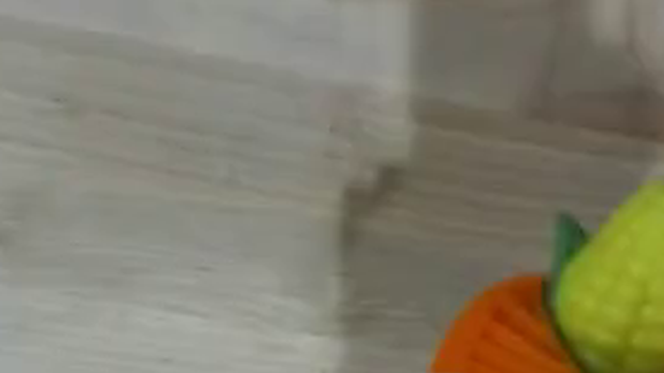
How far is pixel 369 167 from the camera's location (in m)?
0.308

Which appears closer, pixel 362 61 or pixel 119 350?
pixel 362 61

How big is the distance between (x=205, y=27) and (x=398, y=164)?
7.9 centimetres

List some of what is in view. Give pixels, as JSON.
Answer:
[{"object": "vegetable", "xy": [633, 289]}]

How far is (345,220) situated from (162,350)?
83 mm

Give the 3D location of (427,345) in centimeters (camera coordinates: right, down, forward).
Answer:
(3.6, 5.9, 32.1)

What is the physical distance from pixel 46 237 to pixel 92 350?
0.044 metres

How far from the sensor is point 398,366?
323mm

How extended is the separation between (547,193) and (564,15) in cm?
6.1

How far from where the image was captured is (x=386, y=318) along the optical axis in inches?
12.57

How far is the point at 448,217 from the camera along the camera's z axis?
0.311 metres

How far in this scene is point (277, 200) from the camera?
12.23 inches

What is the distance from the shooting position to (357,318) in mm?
319

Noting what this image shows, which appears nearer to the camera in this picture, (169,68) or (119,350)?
(169,68)

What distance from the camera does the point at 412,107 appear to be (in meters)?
0.304

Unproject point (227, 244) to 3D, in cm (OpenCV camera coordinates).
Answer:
(-3.7, 2.1, 31.4)

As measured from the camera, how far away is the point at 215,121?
12.01 inches
